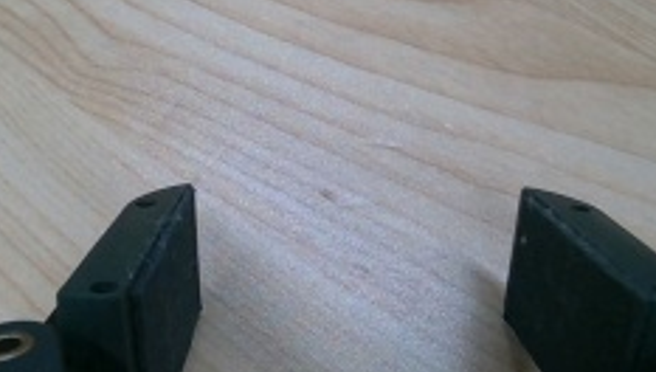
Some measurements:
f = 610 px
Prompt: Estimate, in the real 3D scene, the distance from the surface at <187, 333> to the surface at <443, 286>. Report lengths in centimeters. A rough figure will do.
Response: approx. 5 cm

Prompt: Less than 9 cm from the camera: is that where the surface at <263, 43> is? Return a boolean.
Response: false

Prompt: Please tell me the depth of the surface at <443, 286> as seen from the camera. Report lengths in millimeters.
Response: approx. 110 mm

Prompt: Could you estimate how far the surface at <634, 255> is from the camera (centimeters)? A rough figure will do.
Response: approx. 7 cm

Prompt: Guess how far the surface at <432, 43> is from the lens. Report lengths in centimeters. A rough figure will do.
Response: approx. 14 cm

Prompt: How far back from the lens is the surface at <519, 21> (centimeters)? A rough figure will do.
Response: approx. 15 cm

